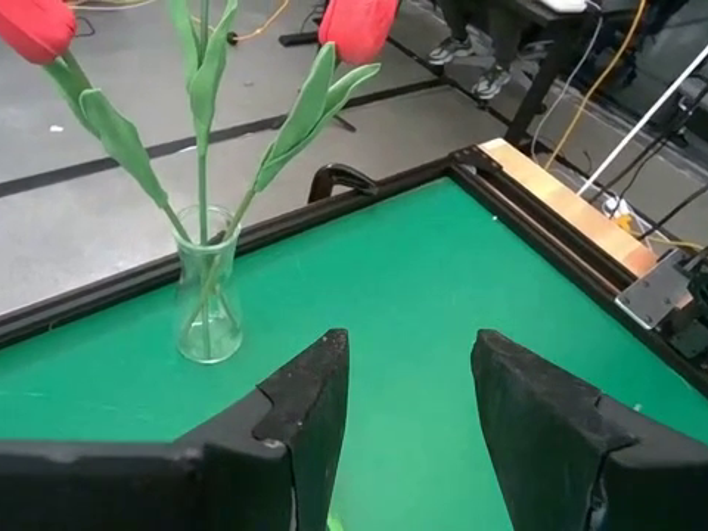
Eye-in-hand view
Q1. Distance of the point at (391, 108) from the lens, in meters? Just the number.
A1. 2.87

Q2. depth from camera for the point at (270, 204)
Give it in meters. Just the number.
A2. 2.03

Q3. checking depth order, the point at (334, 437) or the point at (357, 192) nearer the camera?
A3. point at (334, 437)

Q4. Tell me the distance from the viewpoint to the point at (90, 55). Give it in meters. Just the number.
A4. 2.53

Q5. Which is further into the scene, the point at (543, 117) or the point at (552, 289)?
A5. point at (543, 117)

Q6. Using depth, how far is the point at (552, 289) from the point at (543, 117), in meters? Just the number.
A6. 2.85

